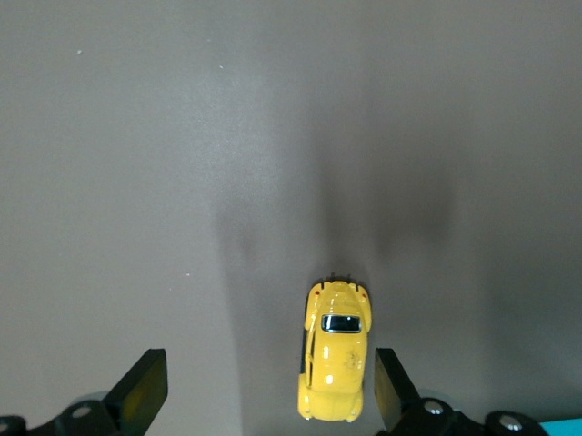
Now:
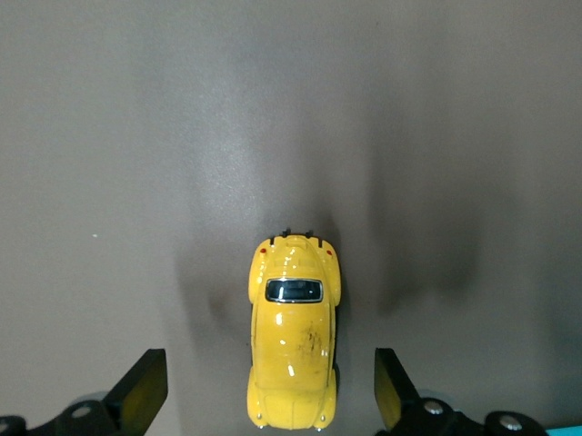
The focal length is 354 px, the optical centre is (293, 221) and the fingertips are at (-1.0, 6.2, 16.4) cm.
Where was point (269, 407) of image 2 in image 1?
[316, 404]
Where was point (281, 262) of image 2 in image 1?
[330, 302]
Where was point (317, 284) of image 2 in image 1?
[357, 320]
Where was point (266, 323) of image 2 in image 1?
[320, 346]
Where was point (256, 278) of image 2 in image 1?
[312, 312]
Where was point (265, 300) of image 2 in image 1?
[320, 329]
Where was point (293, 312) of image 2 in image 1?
[340, 339]
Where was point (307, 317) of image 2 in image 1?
[350, 342]
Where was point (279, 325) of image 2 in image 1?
[329, 347]
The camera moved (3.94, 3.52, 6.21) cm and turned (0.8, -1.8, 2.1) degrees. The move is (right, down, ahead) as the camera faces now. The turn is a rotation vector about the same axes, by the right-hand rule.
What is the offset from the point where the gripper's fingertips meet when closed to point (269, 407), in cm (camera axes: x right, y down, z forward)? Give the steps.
Same point in image 1: (316, 404)
Lens distortion: small
Without the rotation = (316, 404) rotated by (-0.8, 1.8, -2.1) degrees = (334, 410)
Disparity in x = 334 - 269 = 65 px
Pixels from centre = 334 - 293 = 41 px
Depth = (focal length * move right - pixels from centre * move ahead) / disparity = (354 * 3.94 - 41 * 6.21) / 65 = (1394.76 - 254.61) / 65 = 1140.15 / 65 = 17.5 cm
Right of the camera = (x - centre x) * depth / focal length = (269 - 293) * 17.5 / 354 = -1.2 cm
Down from the camera = (y - centre y) * depth / focal length = (407 - 221) * 17.5 / 354 = 9.2 cm
From the fingertips = (right, down, depth) - fingertips = (-1.2, 9.2, 17.5) - (-1.0, 6.2, 16.4) = (-0.2, 3.0, 1.1) cm
Would closing now pinch that exact spot? no
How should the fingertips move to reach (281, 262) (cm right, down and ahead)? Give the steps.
Same point in image 1: (330, 302)
Lens distortion: small
Without the rotation = (330, 302) rotated by (-0.8, 1.8, -2.1) degrees = (344, 306)
Disparity in x = 344 - 281 = 63 px
Pixels from centre = 344 - 293 = 51 px
Depth = (focal length * move right - pixels from centre * move ahead) / disparity = (354 * 3.94 - 51 * 6.21) / 63 = (1394.76 - 316.71) / 63 = 1078.05 / 63 = 17.1 cm
Right of the camera = (x - centre x) * depth / focal length = (281 - 293) * 17.1 / 354 = -0.6 cm
Down from the camera = (y - centre y) * depth / focal length = (262 - 221) * 17.1 / 354 = 2.0 cm
From the fingertips = (right, down, depth) - fingertips = (-0.6, 2.0, 17.1) - (-1.0, 6.2, 16.4) = (0.4, -4.2, 0.7) cm
Would closing now pinch that exact spot? no
